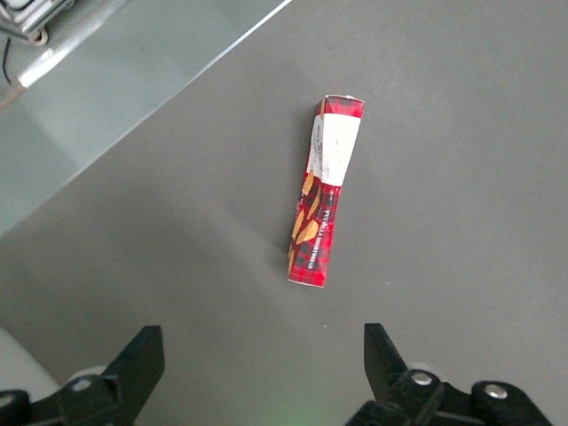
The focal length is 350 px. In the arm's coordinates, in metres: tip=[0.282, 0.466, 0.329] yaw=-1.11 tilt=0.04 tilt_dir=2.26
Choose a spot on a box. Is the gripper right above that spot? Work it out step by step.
Box: at (324, 192)
Going straight down, the gripper lands at: (284, 214)
Error right in the picture ≈ 0.046 m
Error up in the picture ≈ 0.043 m
Picture right, in the arm's axes = (cos(yaw), sin(yaw)) = (cos(-1.11), sin(-1.11)) = (0.445, -0.896)
Picture up, in the arm's axes = (-sin(yaw), cos(yaw)) = (0.896, 0.445)
Move = error right * picture right + error up * picture up = 0.046 * (0.445, -0.896) + 0.043 * (0.896, 0.445) = (0.059, -0.022) m
New position = tip + move = (0.282, 0.466) + (0.059, -0.022) = (0.341, 0.444) m
Distance to move = sqrt(0.059^2 + (-0.022)^2) = 0.063 m
Lined up (within 0.02 m)? 0.063 >= 0.02, so no
